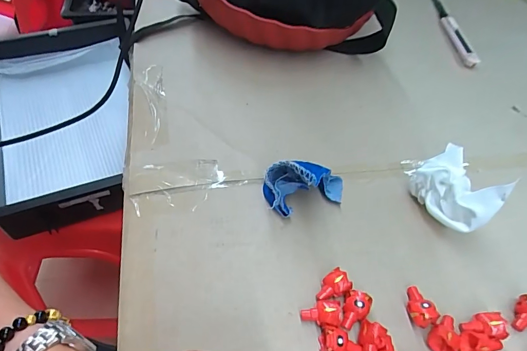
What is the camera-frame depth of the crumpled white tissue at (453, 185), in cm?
29.0
